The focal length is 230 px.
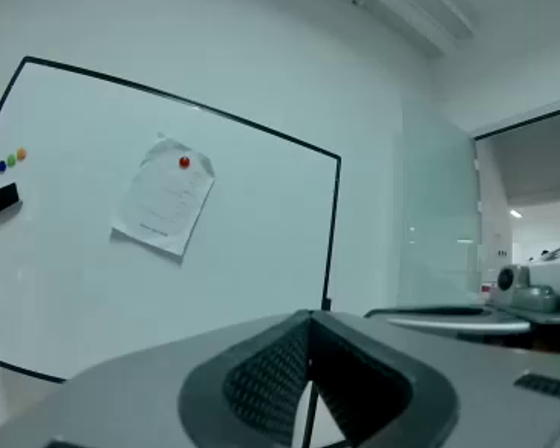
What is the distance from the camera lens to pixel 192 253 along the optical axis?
634mm

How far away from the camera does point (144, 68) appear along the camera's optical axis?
2.886 feet

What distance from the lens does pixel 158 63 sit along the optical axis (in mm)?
902

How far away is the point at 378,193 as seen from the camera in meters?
1.355

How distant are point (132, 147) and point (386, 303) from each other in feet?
4.888

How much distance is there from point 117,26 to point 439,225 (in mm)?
2104

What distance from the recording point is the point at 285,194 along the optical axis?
76.5cm

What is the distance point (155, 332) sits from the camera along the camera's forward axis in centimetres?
58.5

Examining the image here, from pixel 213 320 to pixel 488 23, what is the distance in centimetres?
292.1

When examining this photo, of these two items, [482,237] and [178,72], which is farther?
[482,237]

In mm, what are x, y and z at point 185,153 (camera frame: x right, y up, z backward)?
(-273, 196, -626)

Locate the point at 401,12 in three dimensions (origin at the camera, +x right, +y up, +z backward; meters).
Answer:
(1.000, 1.781, -1.309)

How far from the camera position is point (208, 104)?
39.32 inches

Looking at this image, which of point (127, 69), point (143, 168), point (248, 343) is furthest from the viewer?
point (127, 69)

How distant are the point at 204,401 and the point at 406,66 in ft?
7.998

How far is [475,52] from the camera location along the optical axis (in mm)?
1292

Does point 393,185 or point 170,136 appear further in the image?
point 393,185

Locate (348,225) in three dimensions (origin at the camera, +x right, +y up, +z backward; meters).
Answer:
(0.377, -0.013, -1.249)

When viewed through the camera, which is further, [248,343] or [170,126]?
[170,126]

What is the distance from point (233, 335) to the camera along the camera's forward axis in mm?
93

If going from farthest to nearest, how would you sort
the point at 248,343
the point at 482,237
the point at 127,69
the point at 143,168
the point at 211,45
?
1. the point at 482,237
2. the point at 211,45
3. the point at 127,69
4. the point at 143,168
5. the point at 248,343

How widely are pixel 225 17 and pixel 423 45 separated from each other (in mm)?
2009

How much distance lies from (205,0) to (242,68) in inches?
21.32
